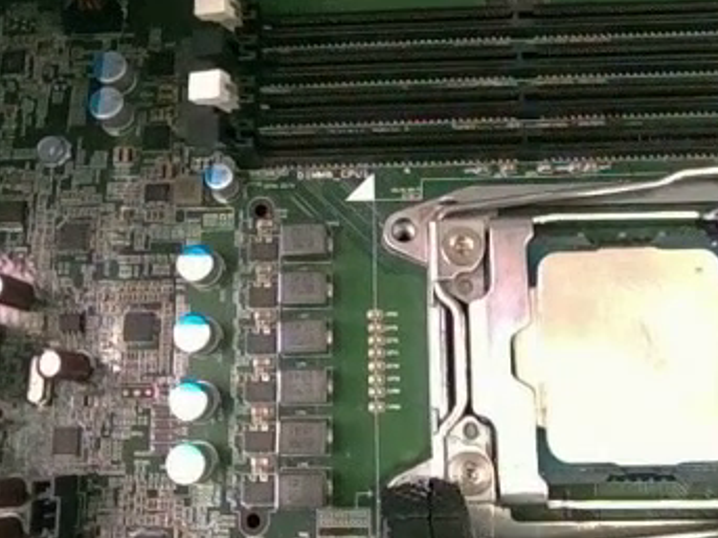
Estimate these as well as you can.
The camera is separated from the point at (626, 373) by 16.8 cm.
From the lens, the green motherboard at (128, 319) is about 18.4 cm away.
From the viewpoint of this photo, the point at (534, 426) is 16.8 cm away.
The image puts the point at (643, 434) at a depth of 16.5 cm.
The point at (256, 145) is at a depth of 18.3 cm.
